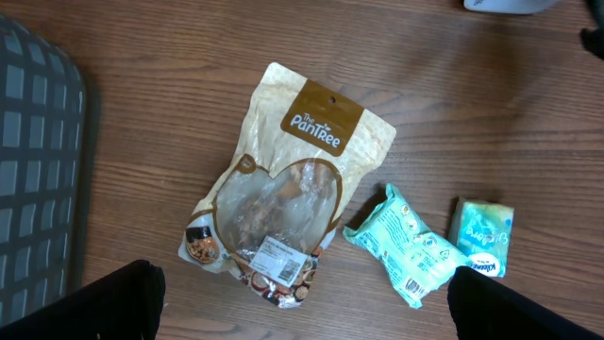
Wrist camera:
The correct sideways move for the gripper to line up with the teal packet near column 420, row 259 is to the right.
The gripper is, relative to the grey basket near column 42, row 89 in this image, on the right.
The grey basket near column 42, row 89, when compared with the tan Pantree snack bag near column 315, row 141 in the photo, sits on the left.
the on-screen vertical direction for getting the teal packet to the tan Pantree snack bag near column 315, row 141 is up
For the tan Pantree snack bag near column 315, row 141 versus the grey basket near column 42, row 89 in the camera frame, the vertical direction is down.
